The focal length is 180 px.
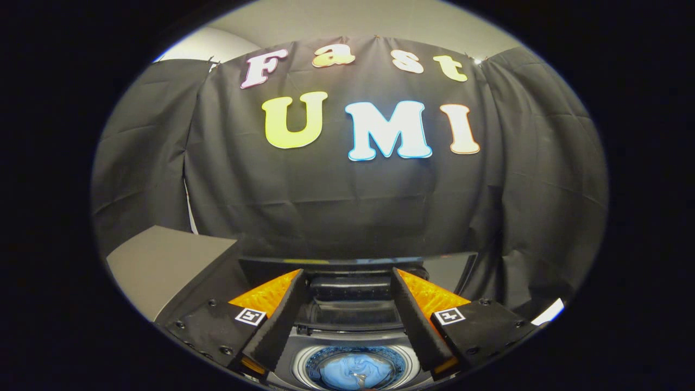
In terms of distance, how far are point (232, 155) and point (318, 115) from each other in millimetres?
468

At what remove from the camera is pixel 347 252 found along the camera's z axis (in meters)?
0.80

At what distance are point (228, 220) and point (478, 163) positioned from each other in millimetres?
1297

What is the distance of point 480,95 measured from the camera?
614 millimetres

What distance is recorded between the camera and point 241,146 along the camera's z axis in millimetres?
701

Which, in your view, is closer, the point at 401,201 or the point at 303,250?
the point at 401,201

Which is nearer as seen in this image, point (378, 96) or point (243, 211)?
point (378, 96)

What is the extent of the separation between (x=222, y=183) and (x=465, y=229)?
125.7 centimetres

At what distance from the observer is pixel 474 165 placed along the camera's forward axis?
69.5cm

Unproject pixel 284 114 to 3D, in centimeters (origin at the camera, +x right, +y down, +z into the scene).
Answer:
(-32.0, -47.9, 70.0)

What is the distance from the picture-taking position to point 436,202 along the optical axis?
736mm

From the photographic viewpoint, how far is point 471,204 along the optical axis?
0.73 metres

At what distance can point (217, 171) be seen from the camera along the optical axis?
2.245ft

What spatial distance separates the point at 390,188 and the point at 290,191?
0.44 metres

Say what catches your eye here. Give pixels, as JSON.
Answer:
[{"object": "washing machine", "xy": [353, 325]}, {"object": "raised lid", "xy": [347, 264]}]

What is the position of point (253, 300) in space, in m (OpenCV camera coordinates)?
(-0.063, 0.072, 0.084)

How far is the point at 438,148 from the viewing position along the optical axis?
68.8 centimetres
